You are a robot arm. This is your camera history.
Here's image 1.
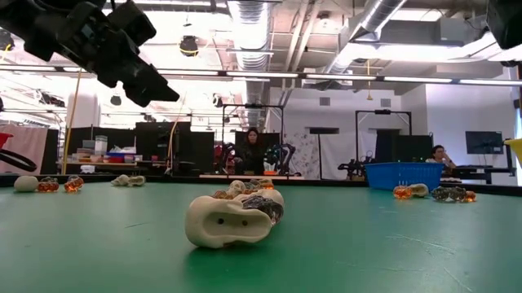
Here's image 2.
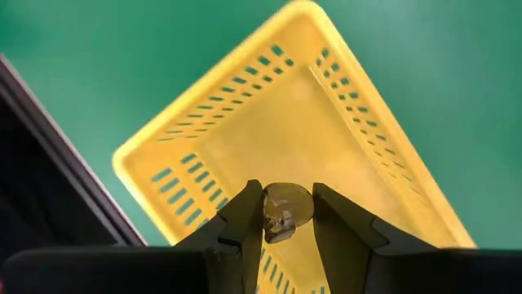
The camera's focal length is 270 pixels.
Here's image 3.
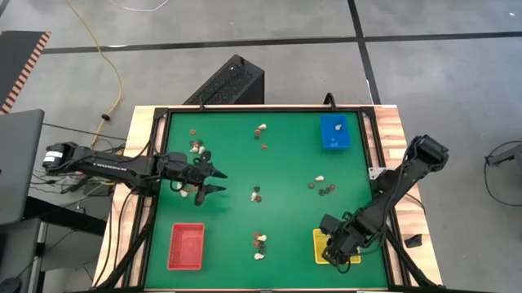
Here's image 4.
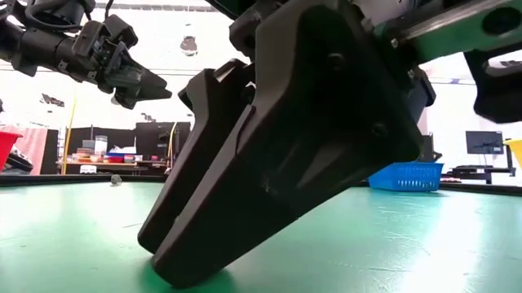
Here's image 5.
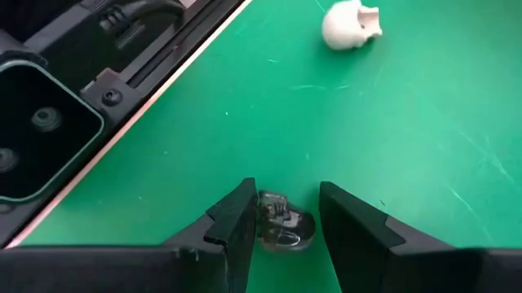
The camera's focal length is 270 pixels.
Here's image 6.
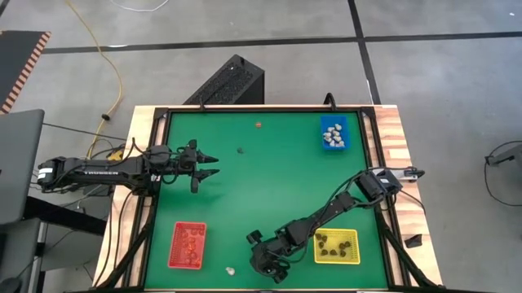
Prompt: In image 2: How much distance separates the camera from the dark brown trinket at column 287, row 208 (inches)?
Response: 3.7

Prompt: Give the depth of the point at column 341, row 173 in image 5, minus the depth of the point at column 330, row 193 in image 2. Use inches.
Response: 0.8

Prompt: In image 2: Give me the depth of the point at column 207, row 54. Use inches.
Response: 6.5

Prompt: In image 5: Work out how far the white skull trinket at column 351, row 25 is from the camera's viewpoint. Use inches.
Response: 4.6

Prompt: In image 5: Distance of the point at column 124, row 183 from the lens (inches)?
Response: 4.3

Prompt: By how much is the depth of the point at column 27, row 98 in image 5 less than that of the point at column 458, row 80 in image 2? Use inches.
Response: 2.1

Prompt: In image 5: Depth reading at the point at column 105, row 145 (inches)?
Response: 4.5

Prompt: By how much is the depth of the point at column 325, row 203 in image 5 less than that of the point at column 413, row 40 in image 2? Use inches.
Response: 1.6

